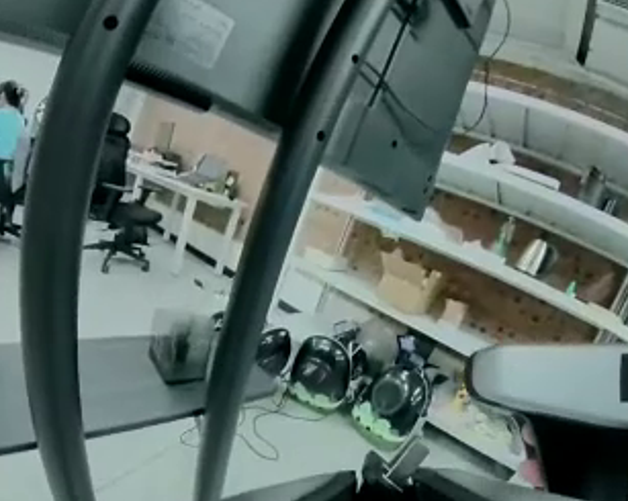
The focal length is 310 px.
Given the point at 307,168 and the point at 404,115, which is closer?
the point at 307,168

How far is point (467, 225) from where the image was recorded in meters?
2.007

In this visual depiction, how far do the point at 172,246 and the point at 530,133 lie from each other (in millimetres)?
3632

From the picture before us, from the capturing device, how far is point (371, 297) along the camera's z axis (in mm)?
1625

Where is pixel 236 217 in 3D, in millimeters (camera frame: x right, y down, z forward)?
(-745, -322, 3081)

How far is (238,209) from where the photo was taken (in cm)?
305.7

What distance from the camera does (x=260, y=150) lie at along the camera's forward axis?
313.5 centimetres

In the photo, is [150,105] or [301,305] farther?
[150,105]

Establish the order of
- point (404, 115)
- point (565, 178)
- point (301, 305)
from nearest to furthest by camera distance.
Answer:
point (404, 115) → point (565, 178) → point (301, 305)

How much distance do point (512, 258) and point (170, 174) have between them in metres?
3.231

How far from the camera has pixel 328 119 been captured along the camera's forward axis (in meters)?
0.330

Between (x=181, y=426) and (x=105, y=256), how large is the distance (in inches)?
84.56

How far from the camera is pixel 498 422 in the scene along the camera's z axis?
1.369 m

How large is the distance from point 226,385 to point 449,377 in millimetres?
1851

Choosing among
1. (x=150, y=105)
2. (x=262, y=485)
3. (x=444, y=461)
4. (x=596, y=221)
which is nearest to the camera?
(x=262, y=485)

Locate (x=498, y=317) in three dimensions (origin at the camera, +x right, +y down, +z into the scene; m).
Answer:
(1.214, 0.413, 1.791)

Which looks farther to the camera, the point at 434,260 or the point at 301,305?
the point at 301,305

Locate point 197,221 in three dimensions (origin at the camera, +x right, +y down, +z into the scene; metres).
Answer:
(-1.327, -0.349, 3.621)

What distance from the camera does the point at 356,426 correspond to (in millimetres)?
1321

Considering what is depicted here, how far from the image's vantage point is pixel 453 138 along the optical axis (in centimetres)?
210.6

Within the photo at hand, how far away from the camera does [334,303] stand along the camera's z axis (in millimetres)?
2406

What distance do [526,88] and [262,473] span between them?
2774mm

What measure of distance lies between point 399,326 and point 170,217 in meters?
3.211
